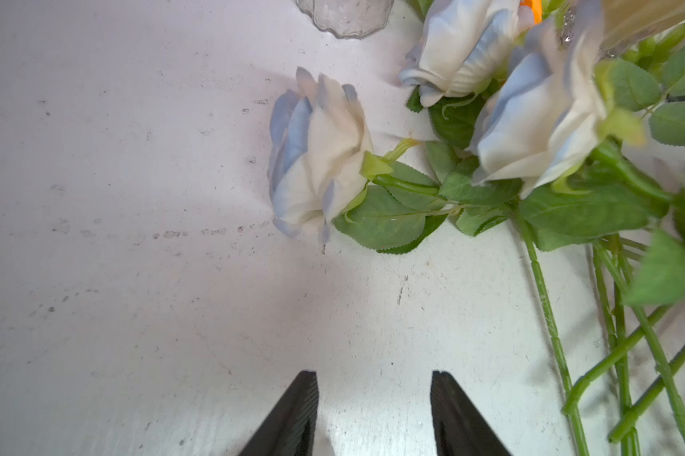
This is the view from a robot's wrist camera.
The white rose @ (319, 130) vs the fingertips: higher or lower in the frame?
higher
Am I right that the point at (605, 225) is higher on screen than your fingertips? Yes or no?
yes
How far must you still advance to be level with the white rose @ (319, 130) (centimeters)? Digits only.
5.4
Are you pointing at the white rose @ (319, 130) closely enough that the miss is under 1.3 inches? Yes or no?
no
